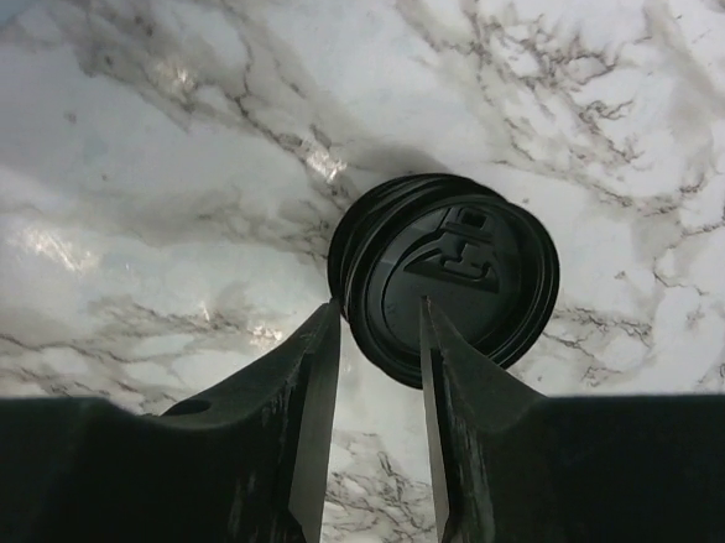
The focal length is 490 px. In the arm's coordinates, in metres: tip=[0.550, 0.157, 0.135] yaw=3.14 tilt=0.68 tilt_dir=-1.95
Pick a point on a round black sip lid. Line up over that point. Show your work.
Round black sip lid: pixel (438, 236)
Going straight down, the gripper lands at: (344, 263)
Gap right in the picture ≈ 0.039 m
Gap up in the picture ≈ 0.010 m
Picture right, in the arm's axes = (cos(yaw), sin(yaw)) = (cos(3.14), sin(3.14)) = (-1.000, 0.002)
Picture up, in the arm's axes = (-sin(yaw), cos(yaw)) = (-0.002, -1.000)
Move = gap right × picture right + gap up × picture up = 0.039 × (-1.000, 0.002) + 0.010 × (-0.002, -1.000) = (-0.039, -0.010) m
Target = tip + move = (0.550, 0.157) + (-0.039, -0.010) = (0.511, 0.147) m
Distance to move = √((-0.039)² + (-0.010)²) = 0.040 m
Lined up before moving (within 0.02 m)? 0.040 ≥ 0.02, so no
